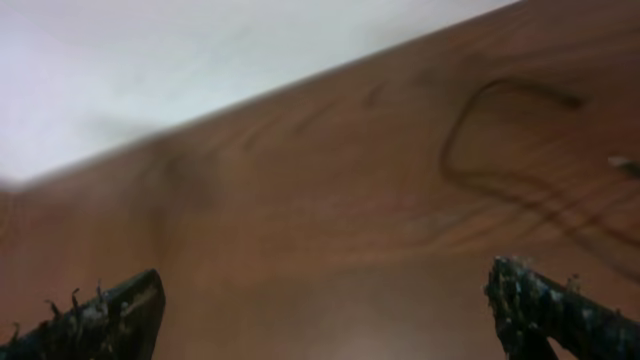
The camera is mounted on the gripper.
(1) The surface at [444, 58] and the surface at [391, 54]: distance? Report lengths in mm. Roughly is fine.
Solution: 89 millimetres
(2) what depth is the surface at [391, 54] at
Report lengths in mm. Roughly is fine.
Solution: 559 millimetres
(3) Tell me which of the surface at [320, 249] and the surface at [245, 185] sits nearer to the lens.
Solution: the surface at [320, 249]
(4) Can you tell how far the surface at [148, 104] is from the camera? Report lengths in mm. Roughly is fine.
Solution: 660 millimetres
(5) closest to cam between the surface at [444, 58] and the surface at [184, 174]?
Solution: the surface at [444, 58]
